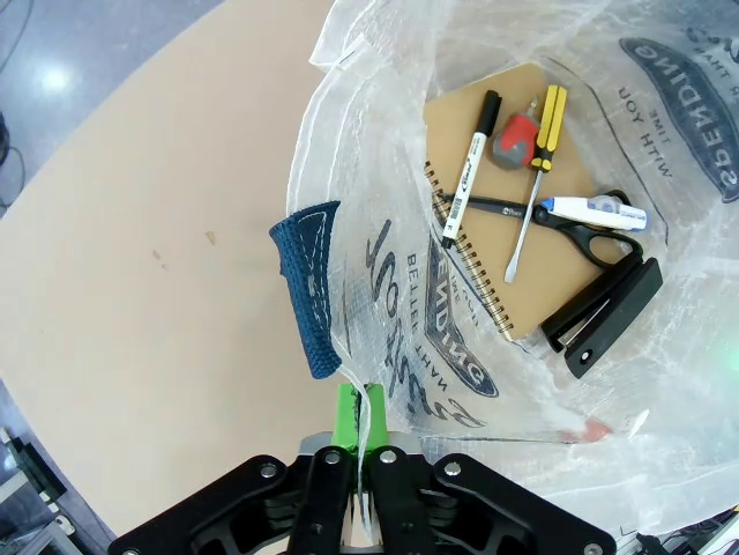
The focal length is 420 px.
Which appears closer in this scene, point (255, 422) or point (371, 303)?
point (371, 303)

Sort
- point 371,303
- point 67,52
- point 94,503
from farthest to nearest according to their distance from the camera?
point 67,52 → point 94,503 → point 371,303

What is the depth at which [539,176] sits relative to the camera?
0.18 m

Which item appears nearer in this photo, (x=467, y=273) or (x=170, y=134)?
(x=467, y=273)

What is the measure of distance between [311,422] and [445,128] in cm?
30.5

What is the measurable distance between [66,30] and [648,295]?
1.97m

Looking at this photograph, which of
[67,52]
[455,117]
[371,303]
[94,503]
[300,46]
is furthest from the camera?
[67,52]

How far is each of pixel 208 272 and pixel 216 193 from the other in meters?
0.07

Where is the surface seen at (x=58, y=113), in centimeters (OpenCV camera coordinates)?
(-121.4, -70.8, 113.5)

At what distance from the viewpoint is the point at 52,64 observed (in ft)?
3.58

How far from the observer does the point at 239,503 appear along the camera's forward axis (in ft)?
0.28

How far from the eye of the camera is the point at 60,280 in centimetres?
35.2

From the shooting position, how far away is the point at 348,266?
13.1 centimetres

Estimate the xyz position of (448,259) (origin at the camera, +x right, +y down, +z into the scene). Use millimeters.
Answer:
(30, -17, 172)

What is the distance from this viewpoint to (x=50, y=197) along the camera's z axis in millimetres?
337

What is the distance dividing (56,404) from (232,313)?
267mm

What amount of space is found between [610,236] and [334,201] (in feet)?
0.48

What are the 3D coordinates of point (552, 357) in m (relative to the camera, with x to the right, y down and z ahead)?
(0.087, 0.029, 0.194)

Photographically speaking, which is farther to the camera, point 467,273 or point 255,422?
point 255,422

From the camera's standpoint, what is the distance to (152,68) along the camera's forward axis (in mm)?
321

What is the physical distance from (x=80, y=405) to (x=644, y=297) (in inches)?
20.58

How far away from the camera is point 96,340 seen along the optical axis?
0.36m

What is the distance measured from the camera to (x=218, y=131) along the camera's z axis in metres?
0.34
